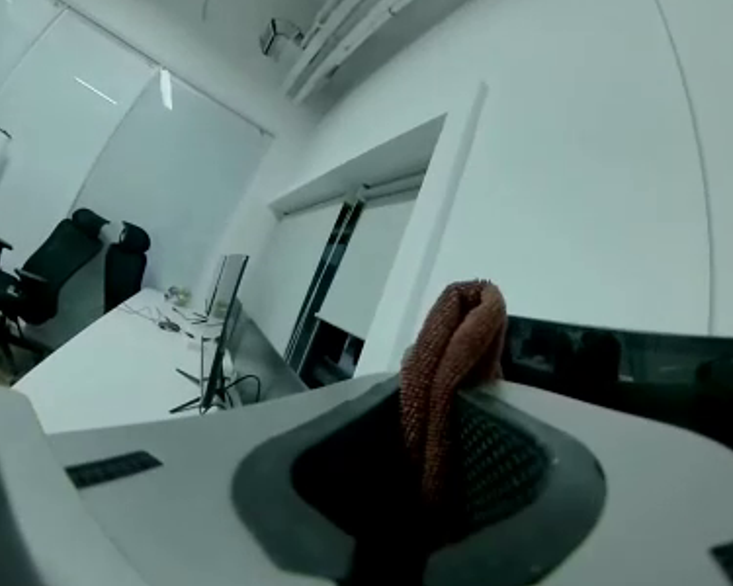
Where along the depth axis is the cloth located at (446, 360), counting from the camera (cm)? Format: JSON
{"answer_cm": 9.3}
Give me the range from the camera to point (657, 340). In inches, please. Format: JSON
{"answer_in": 3.4}
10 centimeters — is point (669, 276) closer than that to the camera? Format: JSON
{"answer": false}
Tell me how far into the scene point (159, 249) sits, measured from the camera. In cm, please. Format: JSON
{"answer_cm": 226.5}
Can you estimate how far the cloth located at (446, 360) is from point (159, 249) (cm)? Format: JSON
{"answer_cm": 279.3}
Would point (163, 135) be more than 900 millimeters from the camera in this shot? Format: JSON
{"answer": true}
